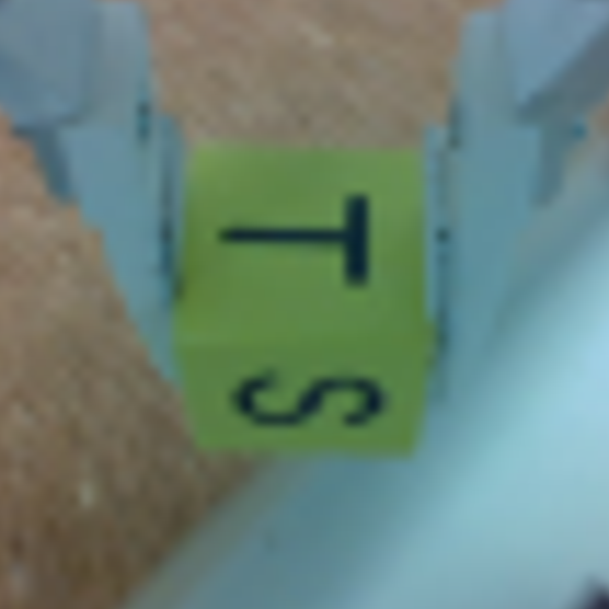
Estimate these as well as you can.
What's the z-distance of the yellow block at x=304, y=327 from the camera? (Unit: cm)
17.5 cm

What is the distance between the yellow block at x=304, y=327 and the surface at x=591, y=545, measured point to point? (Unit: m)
0.210 m

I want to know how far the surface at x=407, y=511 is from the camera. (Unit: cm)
36.2 cm

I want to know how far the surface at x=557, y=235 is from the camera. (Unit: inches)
15.1 in

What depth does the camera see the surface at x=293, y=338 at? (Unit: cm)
17.5 cm

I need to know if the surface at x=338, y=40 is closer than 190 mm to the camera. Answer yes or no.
no

